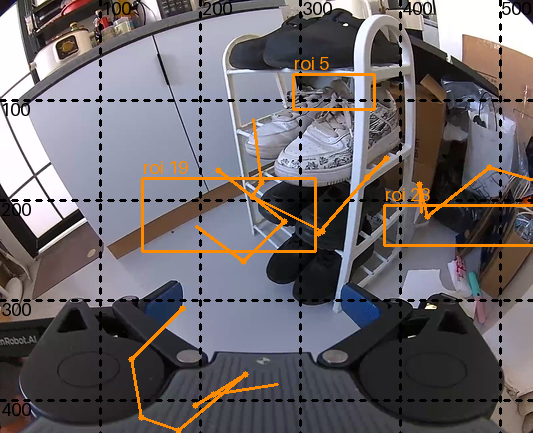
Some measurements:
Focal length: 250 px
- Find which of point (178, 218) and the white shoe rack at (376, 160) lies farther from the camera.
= point (178, 218)
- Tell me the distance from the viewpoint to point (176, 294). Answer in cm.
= 11.8
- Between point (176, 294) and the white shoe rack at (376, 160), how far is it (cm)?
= 41.0
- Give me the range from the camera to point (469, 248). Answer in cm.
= 57.3
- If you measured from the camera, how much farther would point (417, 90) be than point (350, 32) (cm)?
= 29.0
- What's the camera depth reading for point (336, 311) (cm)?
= 59.4
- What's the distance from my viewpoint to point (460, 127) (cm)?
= 66.0
